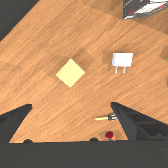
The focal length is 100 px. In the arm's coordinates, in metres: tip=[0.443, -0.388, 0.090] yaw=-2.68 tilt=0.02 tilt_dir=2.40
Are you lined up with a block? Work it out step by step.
Block: pixel (70, 72)
Where the gripper would land: (74, 80)
Gap right in the picture ≈ -0.007 m
Gap up in the picture ≈ 0.018 m
Picture right, in the arm's axes = (cos(yaw), sin(yaw)) = (cos(-2.68), sin(-2.68)) = (-0.895, -0.445)
Picture up, in the arm's axes = (-sin(yaw), cos(yaw)) = (0.445, -0.895)
Move = gap right × picture right + gap up × picture up = -0.007 × (-0.895, -0.445) + 0.018 × (0.445, -0.895) = (0.014, -0.013) m
New position = tip + move = (0.443, -0.388) + (0.014, -0.013) = (0.457, -0.401) m
Distance to move = √(0.014² + (-0.013)²) = 0.019 m
Lined up (within 0.02 m)? 0.019 < 0.02, so yes
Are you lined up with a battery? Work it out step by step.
Battery: pixel (110, 136)
Where the gripper would land: (74, 80)
Gap right in the picture ≈ 0.100 m
Gap up in the picture ≈ -0.178 m
Picture right, in the arm's axes = (cos(yaw), sin(yaw)) = (cos(-2.68), sin(-2.68)) = (-0.895, -0.445)
Picture up, in the arm's axes = (-sin(yaw), cos(yaw)) = (0.445, -0.895)
Move = gap right × picture right + gap up × picture up = 0.100 × (-0.895, -0.445) + (-0.178) × (0.445, -0.895) = (-0.169, 0.115) m
New position = tip + move = (0.443, -0.388) + (-0.169, 0.115) = (0.274, -0.273) m
Distance to move = √((-0.169)² + 0.115²) = 0.204 m
Lined up (within 0.02 m)? 0.204 ≥ 0.02, so no
